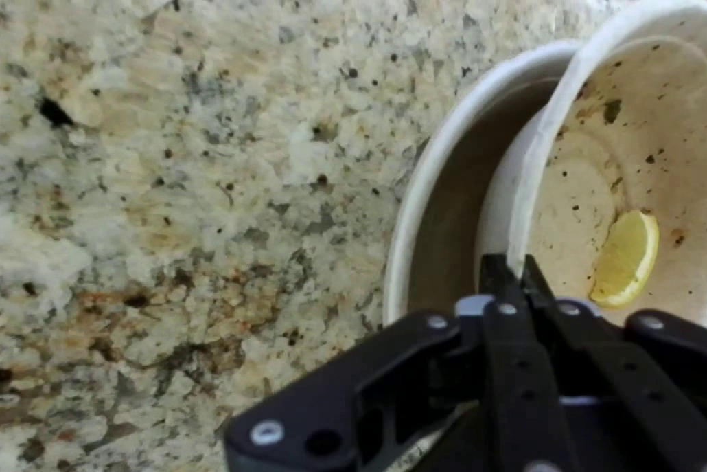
Counting pixel columns from the left edge, does the lemon wedge come after the middle column?

yes

Which side edge, right or left, would the lemon wedge leave the frame through if it took the shortest horizontal path out?

right

